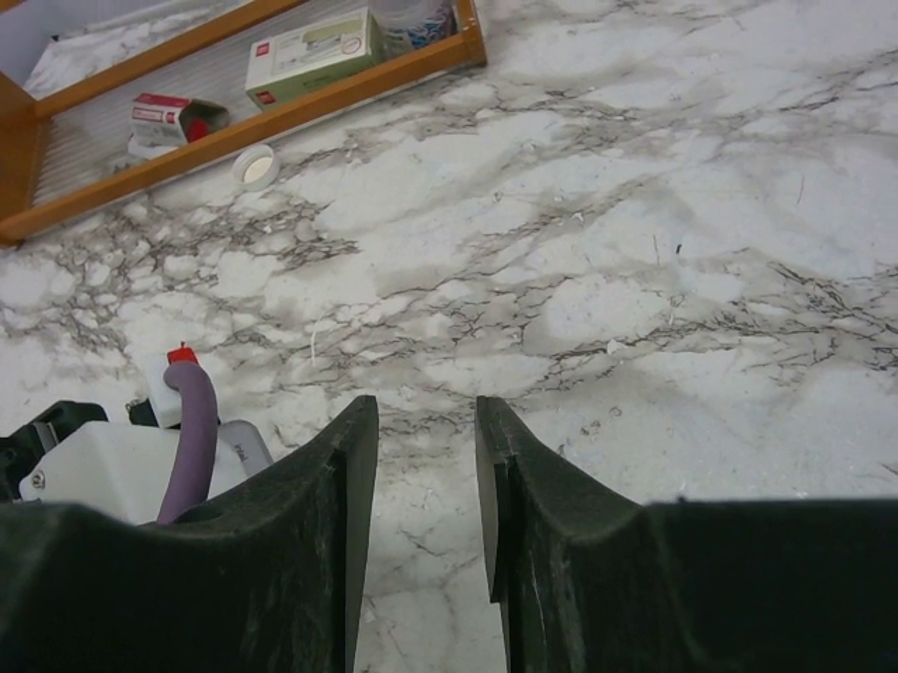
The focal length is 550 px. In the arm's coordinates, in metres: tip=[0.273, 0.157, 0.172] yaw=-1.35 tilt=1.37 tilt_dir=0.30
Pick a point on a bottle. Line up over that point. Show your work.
Bottle: pixel (413, 24)
Going straight down, the gripper lands at: (542, 507)
Error right in the picture ≈ -0.055 m
Error up in the picture ≈ 0.344 m
Picture right, in the arm's axes = (cos(yaw), sin(yaw)) = (cos(-1.35), sin(-1.35)) = (0.219, -0.976)
Picture up, in the arm's axes = (-sin(yaw), cos(yaw)) = (0.976, 0.219)
Move = error right · picture right + error up · picture up = -0.055 · (0.219, -0.976) + 0.344 · (0.976, 0.219) = (0.324, 0.129) m
New position = tip + move = (0.273, 0.157) + (0.324, 0.129) = (0.597, 0.286) m
Length of the move = √(0.324² + 0.129²) = 0.349 m
Lined up already (within 0.02 m)? 0.349 ≥ 0.02, so no
